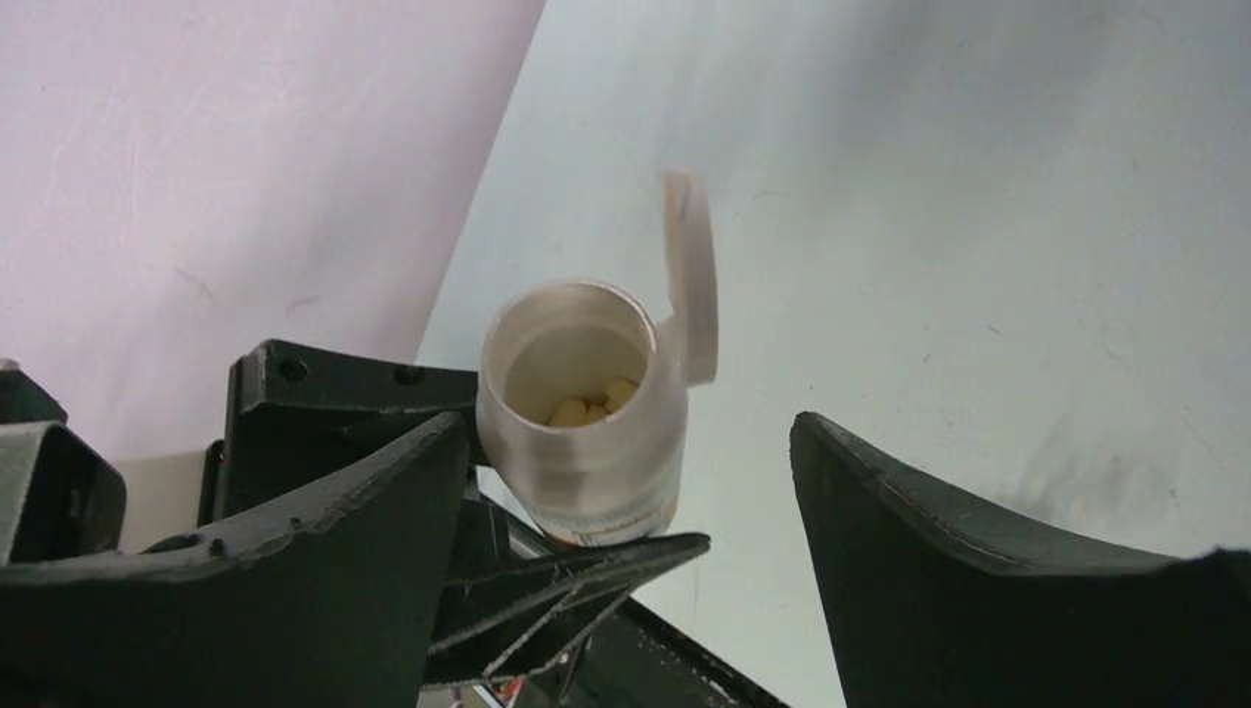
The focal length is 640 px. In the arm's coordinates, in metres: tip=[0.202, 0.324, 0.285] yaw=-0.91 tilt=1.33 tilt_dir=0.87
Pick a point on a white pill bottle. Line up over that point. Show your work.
White pill bottle: at (592, 475)
Where the gripper would land: (628, 429)
Offset right in the picture ≈ 0.001 m
Offset up in the picture ≈ -0.013 m
Picture right, in the arm's axes = (cos(yaw), sin(yaw)) = (cos(-0.91), sin(-0.91)) = (0.614, -0.790)
Picture up, in the arm's axes = (-sin(yaw), cos(yaw)) = (0.790, 0.614)
Move = offset right × picture right + offset up × picture up = 0.001 × (0.614, -0.790) + (-0.013) × (0.790, 0.614) = (-0.010, -0.009) m
Target = tip + move = (0.202, 0.324) + (-0.010, -0.009) = (0.192, 0.315) m
Distance to move = √((-0.010)² + (-0.009)²) = 0.013 m
Lined up to begin with (within 0.02 m)? 0.013 < 0.02, so yes
